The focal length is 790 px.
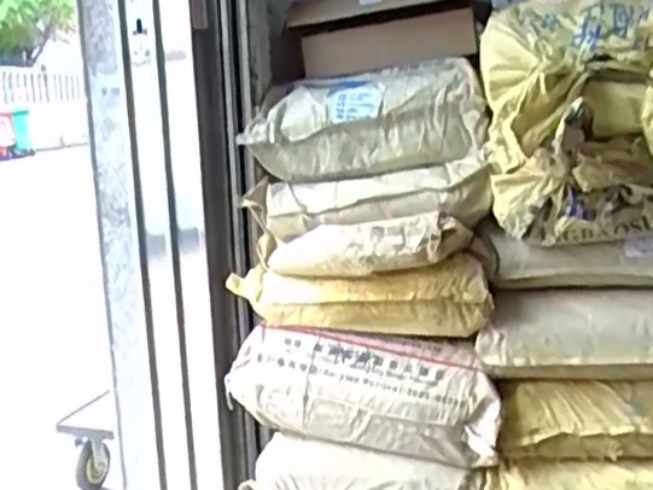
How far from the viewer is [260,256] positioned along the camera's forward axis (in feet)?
4.417

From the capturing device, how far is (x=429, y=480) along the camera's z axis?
1311mm

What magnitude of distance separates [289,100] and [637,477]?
2.670 ft

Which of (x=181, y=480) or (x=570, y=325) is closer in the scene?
(x=570, y=325)

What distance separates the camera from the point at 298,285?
1305mm

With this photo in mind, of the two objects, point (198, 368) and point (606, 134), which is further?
point (198, 368)

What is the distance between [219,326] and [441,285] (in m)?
0.407

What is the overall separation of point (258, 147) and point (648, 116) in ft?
1.969

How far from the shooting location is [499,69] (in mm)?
1167

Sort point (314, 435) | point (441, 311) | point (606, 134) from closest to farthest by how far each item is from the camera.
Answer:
point (606, 134) → point (441, 311) → point (314, 435)

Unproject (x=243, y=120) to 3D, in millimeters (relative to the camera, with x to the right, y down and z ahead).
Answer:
(-139, -209, 1325)

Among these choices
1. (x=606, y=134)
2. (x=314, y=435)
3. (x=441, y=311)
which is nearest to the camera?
(x=606, y=134)

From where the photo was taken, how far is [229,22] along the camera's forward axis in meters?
1.289

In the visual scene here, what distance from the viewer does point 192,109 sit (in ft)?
4.283

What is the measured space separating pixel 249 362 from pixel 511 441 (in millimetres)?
457

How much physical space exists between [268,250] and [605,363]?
0.566 m

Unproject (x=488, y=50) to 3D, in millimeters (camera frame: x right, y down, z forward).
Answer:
(252, -304, 1226)

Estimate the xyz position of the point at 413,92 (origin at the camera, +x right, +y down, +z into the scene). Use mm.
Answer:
(142, -250, 1290)

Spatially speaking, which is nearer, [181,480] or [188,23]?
[188,23]

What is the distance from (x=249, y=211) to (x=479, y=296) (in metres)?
0.408

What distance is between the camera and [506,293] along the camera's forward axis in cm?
126.7

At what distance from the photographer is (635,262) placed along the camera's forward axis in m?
1.200

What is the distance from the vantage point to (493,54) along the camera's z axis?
1.200 meters
